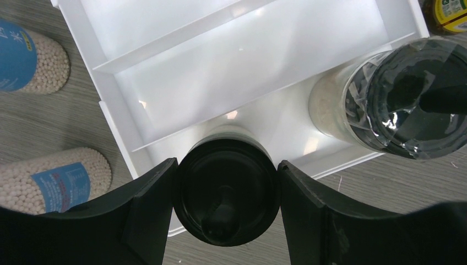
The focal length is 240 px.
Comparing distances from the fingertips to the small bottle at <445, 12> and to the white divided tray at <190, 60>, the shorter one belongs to the white divided tray.
